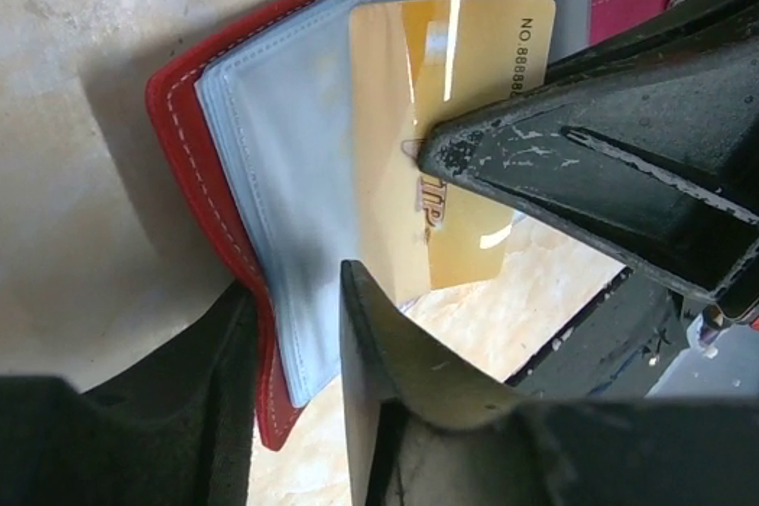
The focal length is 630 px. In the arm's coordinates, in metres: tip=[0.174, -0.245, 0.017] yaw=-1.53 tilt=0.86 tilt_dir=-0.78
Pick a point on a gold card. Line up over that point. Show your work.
Gold card: pixel (450, 54)
Spot straight below the gripper: (300, 276)
Error right in the image ≈ 0.042 m
Error up in the image ≈ 0.049 m
Image right, in the arm's axes = (cos(yaw), sin(yaw)) = (cos(-1.53), sin(-1.53)) = (0.041, -0.999)
Image up, in the arm's axes = (-sin(yaw), cos(yaw)) = (0.999, 0.041)
Move = error right × image right + error up × image up = 0.042 × (0.041, -0.999) + 0.049 × (0.999, 0.041) = (0.051, -0.040) m
Target = tip + move = (0.174, -0.245) + (0.051, -0.040) = (0.225, -0.285) m
Length of the move = √(0.051² + (-0.040)²) = 0.065 m
Lined up already (within 0.02 m)? 0.065 ≥ 0.02, so no
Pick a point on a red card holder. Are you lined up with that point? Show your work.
Red card holder: pixel (174, 107)
Spot straight below the gripper: (300, 276)
Error right in the image ≈ -0.030 m
Error up in the image ≈ 0.043 m
Image right, in the arm's axes = (cos(yaw), sin(yaw)) = (cos(-1.53), sin(-1.53)) = (0.041, -0.999)
Image up, in the arm's axes = (-sin(yaw), cos(yaw)) = (0.999, 0.041)
Move = error right × image right + error up × image up = -0.030 × (0.041, -0.999) + 0.043 × (0.999, 0.041) = (0.042, 0.032) m
Target = tip + move = (0.174, -0.245) + (0.042, 0.032) = (0.216, -0.213) m
Length of the move = √(0.042² + 0.032²) = 0.053 m
Lined up (within 0.02 m)? 0.053 ≥ 0.02, so no
